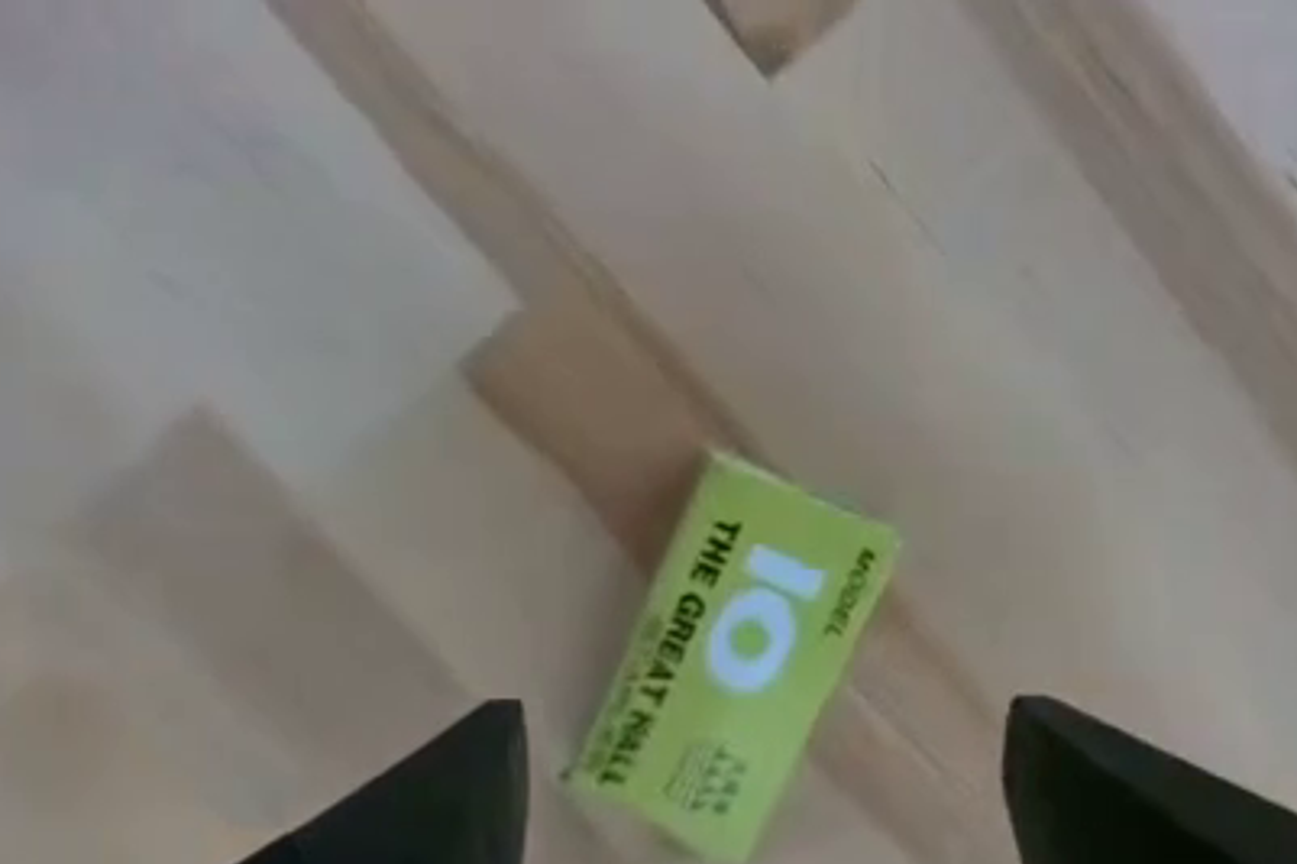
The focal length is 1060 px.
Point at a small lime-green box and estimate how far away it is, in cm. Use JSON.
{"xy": [774, 571], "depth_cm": 14.3}
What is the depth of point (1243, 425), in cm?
14.1
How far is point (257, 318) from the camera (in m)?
0.141
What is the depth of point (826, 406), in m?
0.142
